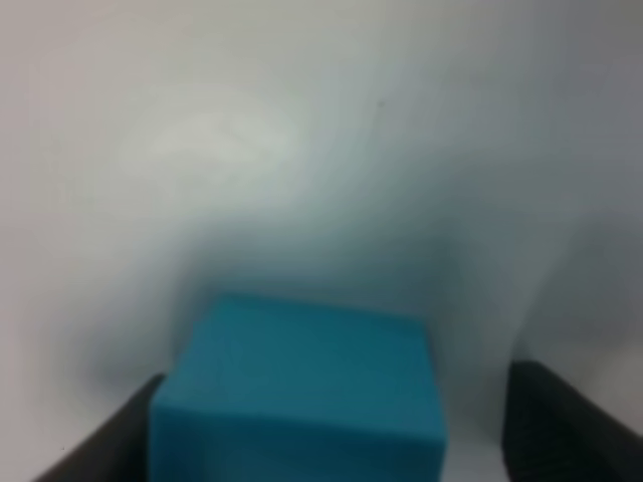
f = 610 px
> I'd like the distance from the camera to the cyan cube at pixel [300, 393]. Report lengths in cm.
Around 9.2 centimeters.
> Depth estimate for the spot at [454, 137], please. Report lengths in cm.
Around 11.2 centimeters.
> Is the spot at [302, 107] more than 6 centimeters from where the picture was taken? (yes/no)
Yes.
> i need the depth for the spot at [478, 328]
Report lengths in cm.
Around 12.3 centimeters.
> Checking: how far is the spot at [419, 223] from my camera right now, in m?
Around 0.117 meters.
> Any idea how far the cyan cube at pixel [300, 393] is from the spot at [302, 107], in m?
Around 0.050 meters.
